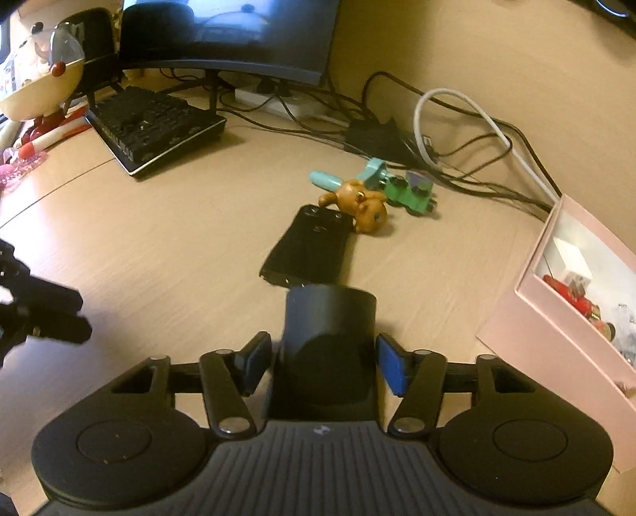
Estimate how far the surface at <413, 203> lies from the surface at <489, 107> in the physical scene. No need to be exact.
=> Best guess: 18 centimeters.
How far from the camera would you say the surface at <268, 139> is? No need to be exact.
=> 37 centimeters or so.
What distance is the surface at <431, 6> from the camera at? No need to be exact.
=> The depth is 27 centimeters.
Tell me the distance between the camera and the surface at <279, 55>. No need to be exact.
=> It's about 30 centimeters away.
